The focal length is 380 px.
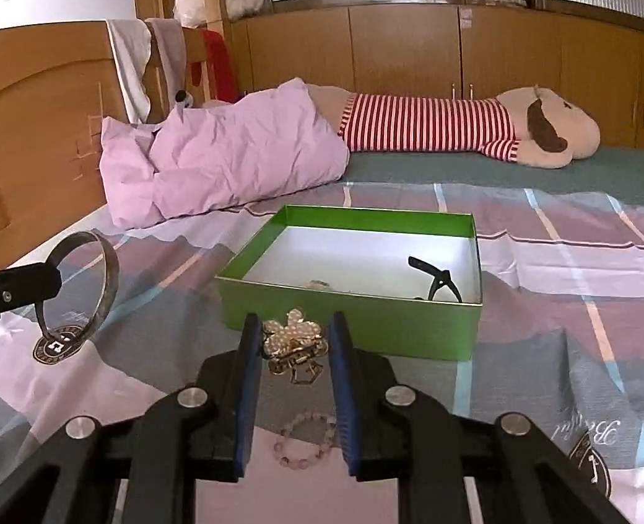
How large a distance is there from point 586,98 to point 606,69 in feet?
0.505

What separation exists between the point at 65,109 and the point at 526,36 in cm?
138.0

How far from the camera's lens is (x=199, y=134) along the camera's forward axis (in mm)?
763

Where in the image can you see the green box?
(347, 324)

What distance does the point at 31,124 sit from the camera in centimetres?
53.1

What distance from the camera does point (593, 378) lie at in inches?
10.87

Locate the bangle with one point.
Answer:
(113, 280)

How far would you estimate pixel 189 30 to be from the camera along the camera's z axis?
97.2 cm

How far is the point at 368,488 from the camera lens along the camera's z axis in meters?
0.252

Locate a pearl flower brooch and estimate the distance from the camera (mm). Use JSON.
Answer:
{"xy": [291, 342], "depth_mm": 127}

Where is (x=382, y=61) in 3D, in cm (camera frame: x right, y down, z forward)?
(21.6, -68.0, 116.8)

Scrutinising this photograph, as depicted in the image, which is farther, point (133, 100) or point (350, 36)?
point (350, 36)

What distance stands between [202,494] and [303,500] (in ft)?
0.254

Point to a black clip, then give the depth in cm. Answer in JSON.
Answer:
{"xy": [437, 284], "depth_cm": 36.0}

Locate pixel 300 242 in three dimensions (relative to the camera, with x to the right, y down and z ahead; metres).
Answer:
(-0.032, -0.029, 0.565)

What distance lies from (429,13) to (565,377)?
1.209 m

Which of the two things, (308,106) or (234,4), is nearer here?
(308,106)

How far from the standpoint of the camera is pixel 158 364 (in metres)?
0.376

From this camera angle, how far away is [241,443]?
69mm

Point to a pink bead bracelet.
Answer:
(307, 439)

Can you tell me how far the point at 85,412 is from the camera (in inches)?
12.16

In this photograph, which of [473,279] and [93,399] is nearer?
[93,399]
